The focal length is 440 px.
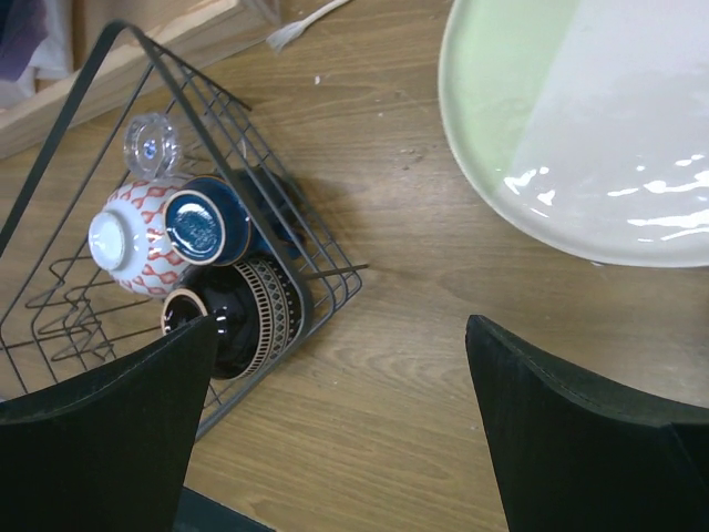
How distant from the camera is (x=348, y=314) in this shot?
0.351m

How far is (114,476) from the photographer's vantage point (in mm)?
87

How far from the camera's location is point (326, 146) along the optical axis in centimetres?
34.7

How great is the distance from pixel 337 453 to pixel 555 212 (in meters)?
0.264

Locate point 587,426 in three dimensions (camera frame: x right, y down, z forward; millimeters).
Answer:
(37, 25, 70)

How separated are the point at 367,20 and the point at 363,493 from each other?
1.224ft

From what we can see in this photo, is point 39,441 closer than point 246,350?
Yes

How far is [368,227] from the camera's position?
33.5 centimetres

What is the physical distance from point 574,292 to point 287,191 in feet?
0.757

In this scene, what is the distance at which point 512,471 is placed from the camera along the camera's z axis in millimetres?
106

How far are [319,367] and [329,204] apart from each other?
0.137 m

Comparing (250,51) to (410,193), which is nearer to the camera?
(410,193)

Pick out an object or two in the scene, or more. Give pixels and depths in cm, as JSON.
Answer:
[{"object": "top plate", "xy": [587, 122], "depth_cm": 21.5}]

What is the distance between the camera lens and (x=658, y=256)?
0.199 m

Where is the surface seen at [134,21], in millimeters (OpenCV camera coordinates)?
(-224, -248, 432)

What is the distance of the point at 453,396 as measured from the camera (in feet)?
1.032

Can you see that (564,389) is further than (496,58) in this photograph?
No

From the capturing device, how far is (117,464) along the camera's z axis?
0.088m
